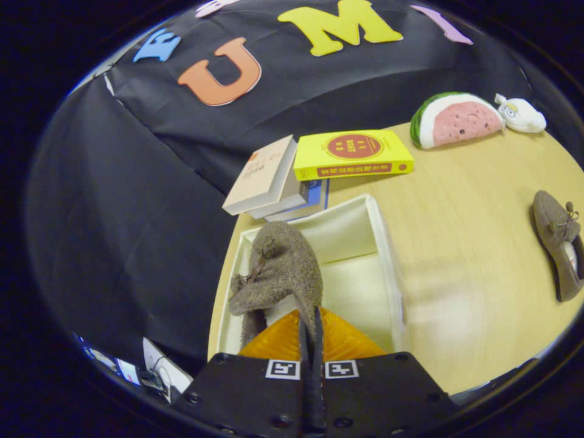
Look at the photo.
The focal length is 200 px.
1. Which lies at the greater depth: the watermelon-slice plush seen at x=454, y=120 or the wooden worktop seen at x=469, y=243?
the watermelon-slice plush
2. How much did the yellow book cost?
Can't tell from the photo
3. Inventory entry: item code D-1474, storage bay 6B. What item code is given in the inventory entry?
The item code is D-1474.
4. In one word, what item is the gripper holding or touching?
Shoe
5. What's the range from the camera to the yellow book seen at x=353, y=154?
39.2 cm
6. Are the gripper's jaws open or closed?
Closed or nearly closed
